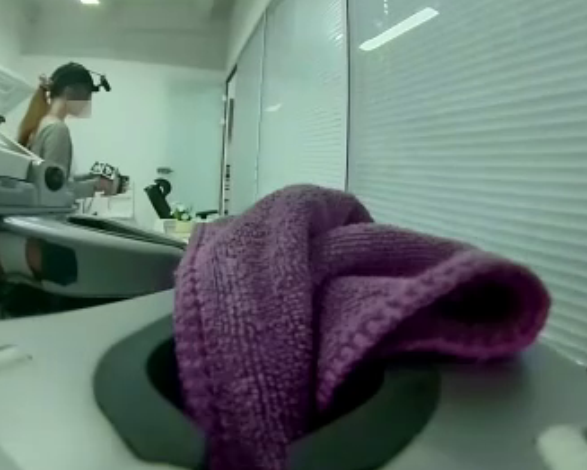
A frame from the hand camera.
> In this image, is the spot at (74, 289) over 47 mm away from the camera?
yes
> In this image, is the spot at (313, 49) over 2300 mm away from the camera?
no
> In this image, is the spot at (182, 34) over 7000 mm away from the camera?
no
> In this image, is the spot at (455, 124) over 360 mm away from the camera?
yes
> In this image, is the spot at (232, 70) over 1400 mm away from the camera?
yes
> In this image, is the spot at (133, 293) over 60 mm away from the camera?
yes
